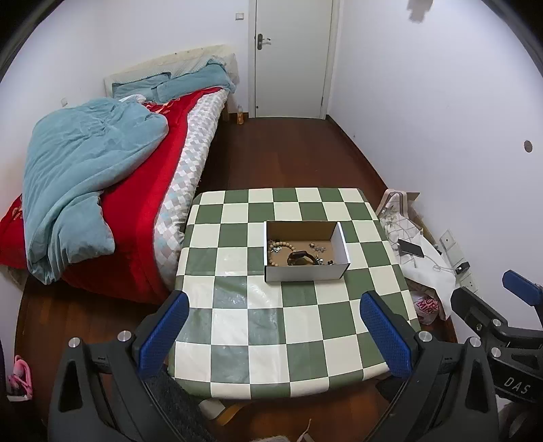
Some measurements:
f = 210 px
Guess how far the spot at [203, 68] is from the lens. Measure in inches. around 57.1 in
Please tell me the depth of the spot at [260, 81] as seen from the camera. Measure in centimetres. around 175.7 cm
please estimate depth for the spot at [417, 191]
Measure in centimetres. around 94.8 cm
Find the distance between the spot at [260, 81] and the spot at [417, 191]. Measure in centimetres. around 181.6 cm
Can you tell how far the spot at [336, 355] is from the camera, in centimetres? around 33.3 cm
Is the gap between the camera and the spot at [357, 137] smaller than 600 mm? no
